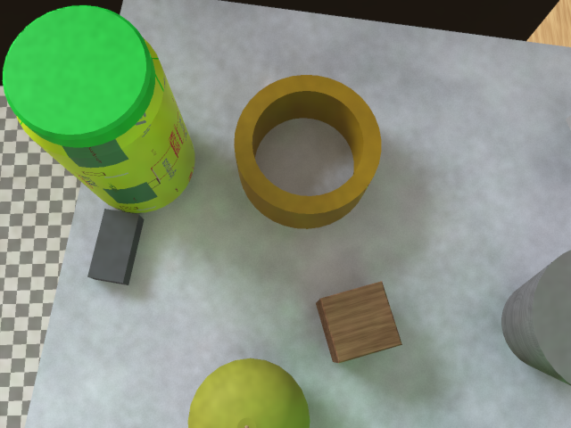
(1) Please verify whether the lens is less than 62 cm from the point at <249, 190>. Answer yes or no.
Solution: yes
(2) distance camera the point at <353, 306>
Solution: 36.9 cm
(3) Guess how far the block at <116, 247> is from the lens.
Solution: 40.2 cm
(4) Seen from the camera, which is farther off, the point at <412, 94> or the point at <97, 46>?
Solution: the point at <412, 94>
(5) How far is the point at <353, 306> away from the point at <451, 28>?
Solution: 71.4 cm
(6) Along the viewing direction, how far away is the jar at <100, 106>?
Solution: 28.3 cm
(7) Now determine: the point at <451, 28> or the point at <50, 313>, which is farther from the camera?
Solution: the point at <451, 28>
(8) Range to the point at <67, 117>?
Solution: 28.2 cm
